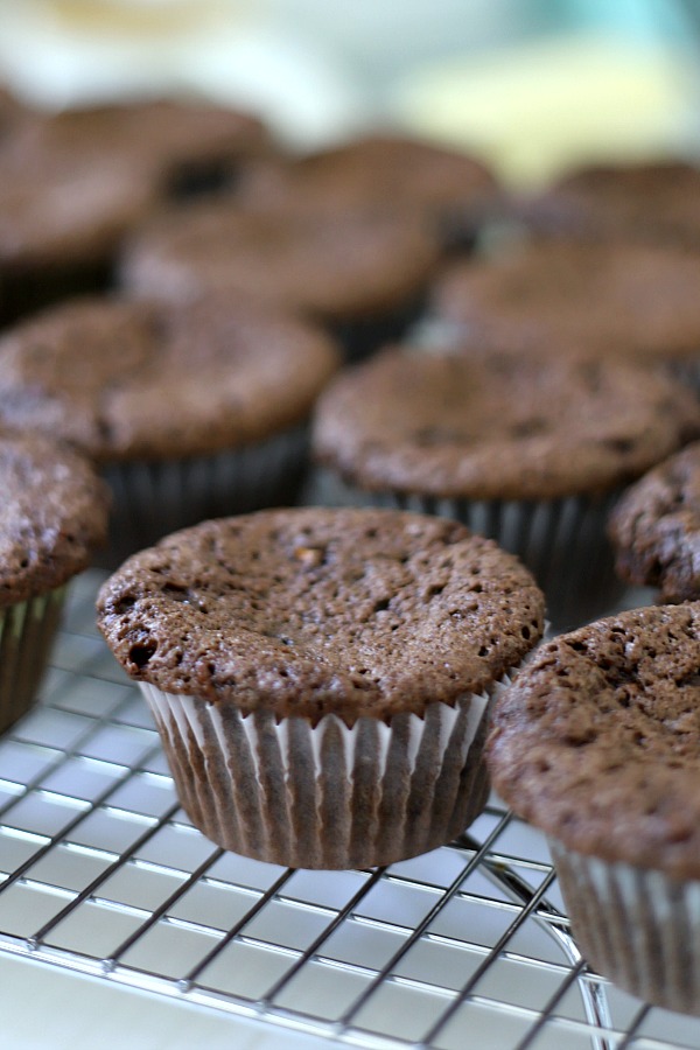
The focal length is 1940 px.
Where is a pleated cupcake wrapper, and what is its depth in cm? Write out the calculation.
Position in the image: (327, 778)
Edges: (173, 771), (488, 789)
Apparent size = √((488 − 173)² + (789 − 771)²) = 316 px
Actual size ≈ 5.2 cm
Distance = focal length × actual size ÷ apparent size = 1940 × 5.2 ÷ 316 = 31.9 cm
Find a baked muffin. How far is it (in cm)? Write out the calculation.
Position in the image: (322, 677)
Edges: (112, 649), (490, 694)
Apparent size = √((490 − 112)² + (694 − 649)²) = 381 px
Actual size ≈ 6.3 cm
Distance = focal length × actual size ÷ apparent size = 1940 × 6.3 ÷ 381 = 32.1 cm
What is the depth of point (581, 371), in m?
0.411
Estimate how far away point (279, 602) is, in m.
0.336
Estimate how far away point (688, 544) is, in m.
0.340
